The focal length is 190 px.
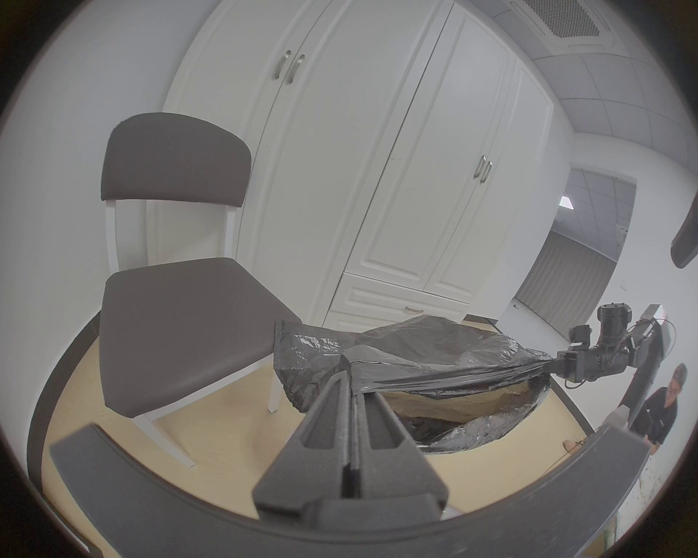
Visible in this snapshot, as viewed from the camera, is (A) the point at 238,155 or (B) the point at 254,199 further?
(B) the point at 254,199

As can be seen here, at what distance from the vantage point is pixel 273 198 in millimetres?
547

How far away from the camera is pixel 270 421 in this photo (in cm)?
52.1

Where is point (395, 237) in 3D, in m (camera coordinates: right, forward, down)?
(0.175, 0.695, -0.161)

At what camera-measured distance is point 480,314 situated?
1952 millimetres

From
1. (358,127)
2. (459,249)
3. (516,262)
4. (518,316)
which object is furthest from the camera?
(518,316)

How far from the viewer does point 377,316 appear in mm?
859

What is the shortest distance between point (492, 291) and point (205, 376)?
2439 mm

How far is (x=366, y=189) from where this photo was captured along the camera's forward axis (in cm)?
58.8

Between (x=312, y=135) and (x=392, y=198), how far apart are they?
1.100 feet

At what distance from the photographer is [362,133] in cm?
49.7

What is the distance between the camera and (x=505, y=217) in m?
0.74

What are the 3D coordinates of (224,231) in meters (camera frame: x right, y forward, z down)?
(-0.384, 0.507, -0.149)

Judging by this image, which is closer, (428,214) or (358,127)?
(358,127)

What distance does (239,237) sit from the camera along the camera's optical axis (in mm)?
583

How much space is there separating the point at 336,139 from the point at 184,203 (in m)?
0.54

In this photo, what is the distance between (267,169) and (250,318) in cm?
44.6

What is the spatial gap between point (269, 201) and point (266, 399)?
27.24 inches

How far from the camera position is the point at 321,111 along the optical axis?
17.49 inches

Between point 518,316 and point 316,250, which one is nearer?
point 316,250

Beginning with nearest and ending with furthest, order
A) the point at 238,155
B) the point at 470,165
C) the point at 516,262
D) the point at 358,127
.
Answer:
the point at 238,155 < the point at 358,127 < the point at 470,165 < the point at 516,262

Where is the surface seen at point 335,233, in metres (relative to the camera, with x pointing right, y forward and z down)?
(-0.049, 0.644, -0.164)

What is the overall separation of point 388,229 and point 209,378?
66.2 centimetres
